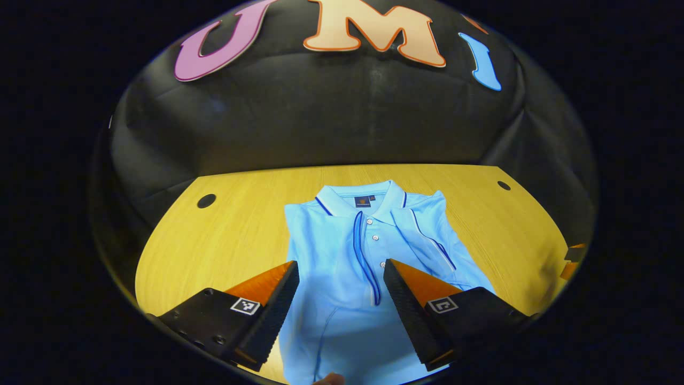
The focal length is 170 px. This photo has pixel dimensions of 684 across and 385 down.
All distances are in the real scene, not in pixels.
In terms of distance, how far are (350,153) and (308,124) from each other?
0.125 metres

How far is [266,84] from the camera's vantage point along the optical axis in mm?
247

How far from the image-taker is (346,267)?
0.602ft

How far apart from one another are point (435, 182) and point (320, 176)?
0.264m

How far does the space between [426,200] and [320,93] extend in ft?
0.998

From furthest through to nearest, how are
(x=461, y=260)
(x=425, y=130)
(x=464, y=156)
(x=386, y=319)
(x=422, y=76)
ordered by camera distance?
(x=464, y=156)
(x=425, y=130)
(x=422, y=76)
(x=461, y=260)
(x=386, y=319)

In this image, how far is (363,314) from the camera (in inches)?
5.43

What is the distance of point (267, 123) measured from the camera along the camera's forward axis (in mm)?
314

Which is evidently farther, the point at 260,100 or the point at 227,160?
the point at 227,160

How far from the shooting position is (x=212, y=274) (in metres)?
0.164

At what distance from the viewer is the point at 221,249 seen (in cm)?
20.2

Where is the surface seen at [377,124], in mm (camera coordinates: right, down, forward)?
(78, -179, 347)

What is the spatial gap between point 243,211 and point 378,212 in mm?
239

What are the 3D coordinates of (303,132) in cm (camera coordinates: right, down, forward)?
(-8.5, -15.6, 34.3)

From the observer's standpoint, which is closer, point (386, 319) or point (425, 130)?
point (386, 319)

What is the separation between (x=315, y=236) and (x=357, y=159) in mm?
258

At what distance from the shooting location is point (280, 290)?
0.091 meters

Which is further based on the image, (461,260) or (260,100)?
(260,100)

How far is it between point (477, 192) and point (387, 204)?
258 mm

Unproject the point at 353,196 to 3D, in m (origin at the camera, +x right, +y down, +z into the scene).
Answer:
(0.021, 0.003, 0.310)

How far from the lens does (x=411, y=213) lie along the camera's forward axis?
249mm

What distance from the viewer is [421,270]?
0.179 m

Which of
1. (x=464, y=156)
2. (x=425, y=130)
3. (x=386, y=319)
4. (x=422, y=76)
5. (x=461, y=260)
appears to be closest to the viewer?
(x=386, y=319)
